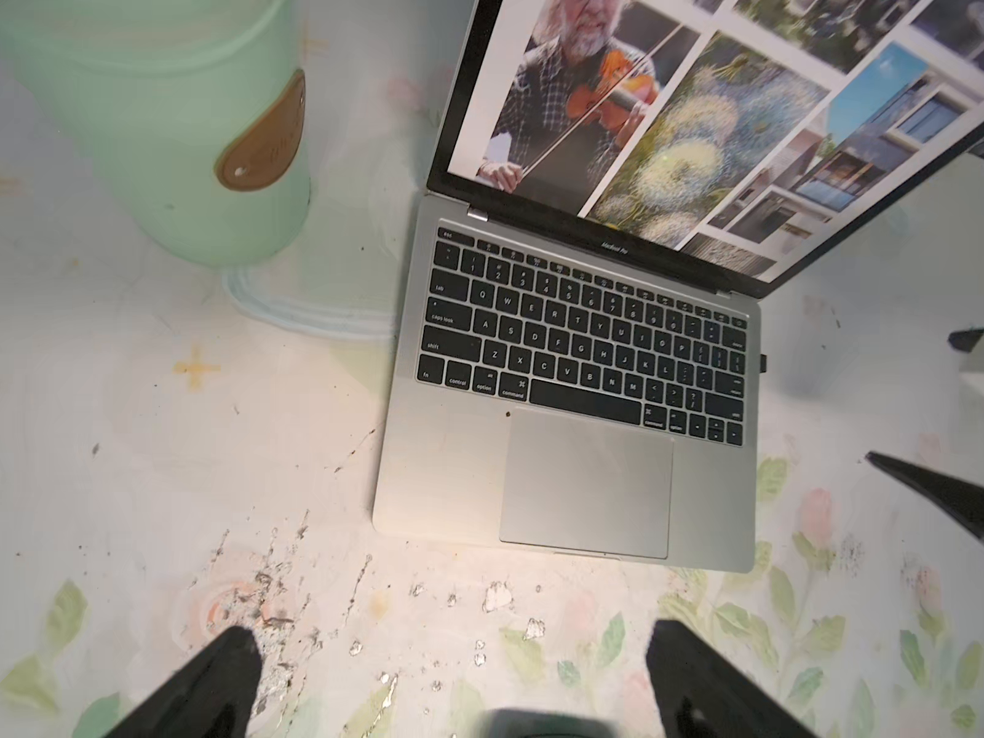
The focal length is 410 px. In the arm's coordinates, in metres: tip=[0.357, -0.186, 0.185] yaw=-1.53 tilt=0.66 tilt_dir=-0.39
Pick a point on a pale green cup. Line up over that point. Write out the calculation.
Pale green cup: pixel (182, 128)
Going straight down, the gripper lands at: (370, 517)
Error right in the picture ≈ -0.080 m
Error up in the picture ≈ 0.144 m
Picture right, in the arm's axes = (cos(yaw), sin(yaw)) = (cos(-1.53), sin(-1.53)) = (0.041, -0.999)
Picture up, in the arm's axes = (-sin(yaw), cos(yaw)) = (0.999, 0.041)
Move = error right * picture right + error up * picture up = -0.080 * (0.041, -0.999) + 0.144 * (0.999, 0.041) = (0.141, 0.086) m
Goal = tip + move = (0.357, -0.186) + (0.141, 0.086) = (0.498, -0.100) m
Distance to move = sqrt(0.141^2 + 0.086^2) = 0.165 m
Lined up before moving (within 0.02 m)? 0.165 >= 0.02, so no
